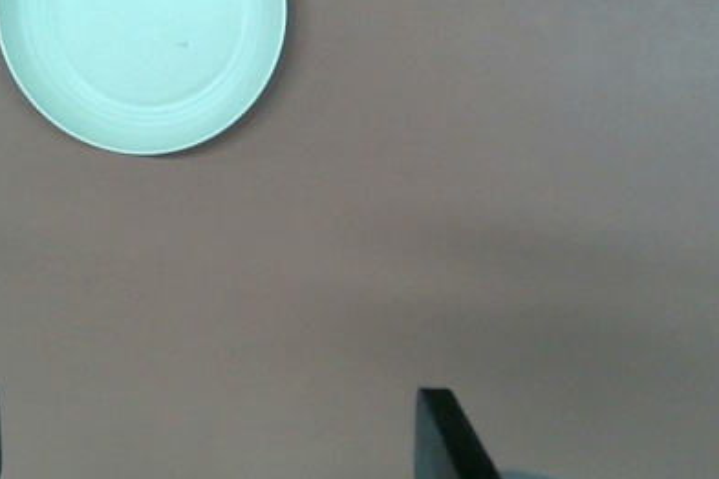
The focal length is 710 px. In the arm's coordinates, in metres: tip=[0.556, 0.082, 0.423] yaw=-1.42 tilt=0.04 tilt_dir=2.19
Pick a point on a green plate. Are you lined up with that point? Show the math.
Green plate: pixel (141, 6)
Going straight down, the gripper lands at: (263, 147)
Gap right in the picture ≈ -0.095 m
Gap up in the picture ≈ 0.117 m
Picture right, in the arm's axes = (cos(yaw), sin(yaw)) = (cos(-1.42), sin(-1.42)) = (0.150, -0.989)
Picture up, in the arm's axes = (-sin(yaw), cos(yaw)) = (0.989, 0.150)
Move = gap right × picture right + gap up × picture up = -0.095 × (0.150, -0.989) + 0.117 × (0.989, 0.150) = (0.101, 0.112) m
Target = tip + move = (0.556, 0.082) + (0.101, 0.112) = (0.657, 0.194) m
Length of the move = √(0.101² + 0.112²) = 0.151 m
Lined up (within 0.02 m)? 0.151 ≥ 0.02, so no
